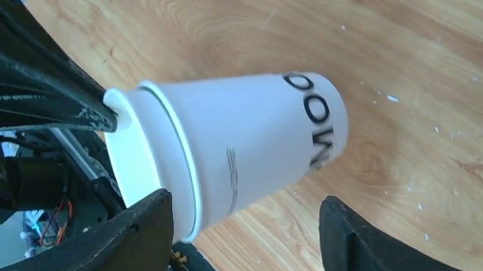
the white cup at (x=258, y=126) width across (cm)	8
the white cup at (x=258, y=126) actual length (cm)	14
